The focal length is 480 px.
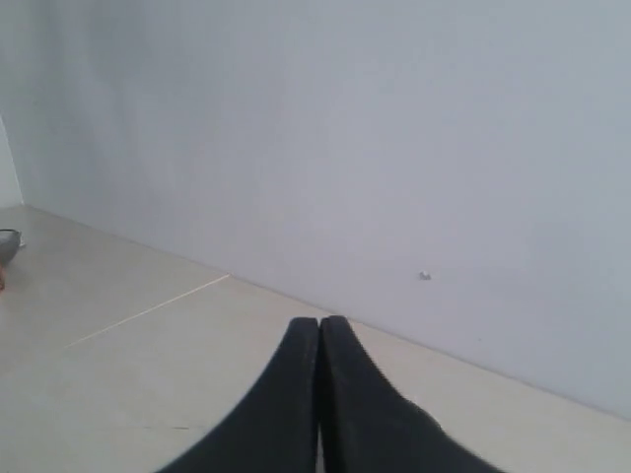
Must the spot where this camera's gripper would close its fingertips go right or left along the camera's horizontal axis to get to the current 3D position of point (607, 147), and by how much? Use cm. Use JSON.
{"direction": "right", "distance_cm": 32.5}

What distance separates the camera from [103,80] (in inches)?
47.53

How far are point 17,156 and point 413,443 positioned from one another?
1985mm

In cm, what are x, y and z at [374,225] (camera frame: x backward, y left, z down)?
(-80.3, -10.0, 1.2)

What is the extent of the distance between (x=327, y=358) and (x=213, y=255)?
41.99 inches

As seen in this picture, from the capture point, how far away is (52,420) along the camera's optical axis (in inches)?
27.28

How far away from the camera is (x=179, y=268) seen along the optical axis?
120.8cm

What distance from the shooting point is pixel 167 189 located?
116.3 centimetres

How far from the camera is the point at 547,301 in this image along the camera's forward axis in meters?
0.649

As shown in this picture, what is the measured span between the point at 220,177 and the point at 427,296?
0.496m

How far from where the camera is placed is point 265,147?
0.906 m

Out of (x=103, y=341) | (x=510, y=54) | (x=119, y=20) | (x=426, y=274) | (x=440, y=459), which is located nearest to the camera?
(x=440, y=459)

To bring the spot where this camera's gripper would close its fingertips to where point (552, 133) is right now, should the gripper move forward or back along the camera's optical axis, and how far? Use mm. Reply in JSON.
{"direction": "forward", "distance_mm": 459}

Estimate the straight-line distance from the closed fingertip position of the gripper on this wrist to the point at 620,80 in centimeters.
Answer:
54.3

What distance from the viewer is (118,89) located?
1173 mm

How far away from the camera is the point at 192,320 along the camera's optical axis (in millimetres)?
944

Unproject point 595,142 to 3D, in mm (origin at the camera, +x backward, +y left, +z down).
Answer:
(-553, -317, -85)

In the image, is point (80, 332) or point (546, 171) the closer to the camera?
point (546, 171)

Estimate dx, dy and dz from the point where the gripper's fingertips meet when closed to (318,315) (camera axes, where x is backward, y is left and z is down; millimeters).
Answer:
(-801, -8, 152)

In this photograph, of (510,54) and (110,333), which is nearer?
(510,54)

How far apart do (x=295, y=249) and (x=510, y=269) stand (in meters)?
0.416

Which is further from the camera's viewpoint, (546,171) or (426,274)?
(426,274)

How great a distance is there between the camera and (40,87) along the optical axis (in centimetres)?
145.3

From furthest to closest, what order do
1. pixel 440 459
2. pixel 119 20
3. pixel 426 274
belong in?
pixel 119 20
pixel 426 274
pixel 440 459

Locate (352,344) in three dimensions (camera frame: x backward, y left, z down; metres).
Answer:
(-0.101, -0.008, 0.026)

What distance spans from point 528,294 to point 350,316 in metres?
0.342

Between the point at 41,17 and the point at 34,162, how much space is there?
532mm
